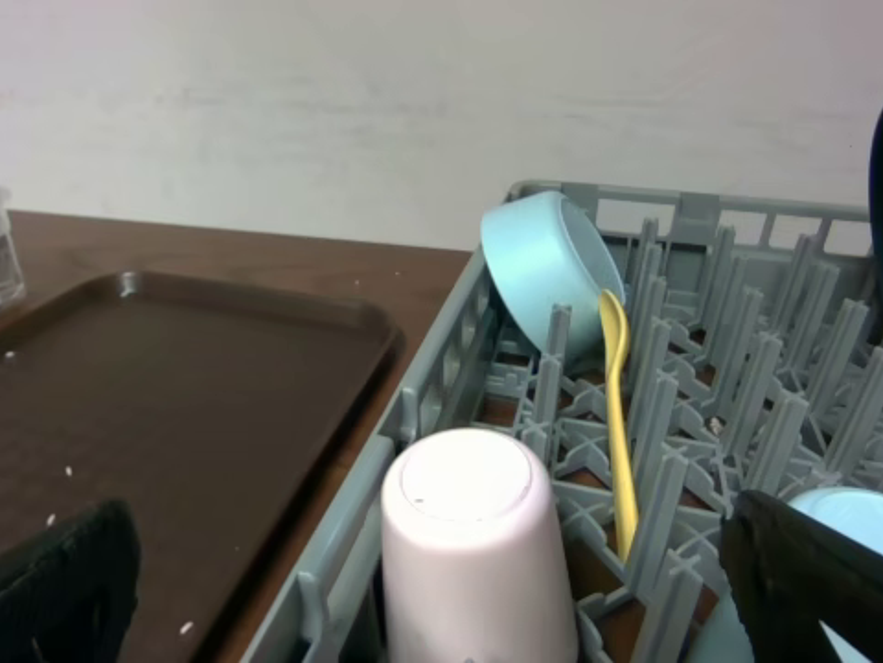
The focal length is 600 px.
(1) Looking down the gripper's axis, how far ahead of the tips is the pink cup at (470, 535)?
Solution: Approximately 6 centimeters
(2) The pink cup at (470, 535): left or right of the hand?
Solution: Right
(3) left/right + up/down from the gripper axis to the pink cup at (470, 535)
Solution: 1 centimeter to the right, 6 centimeters down
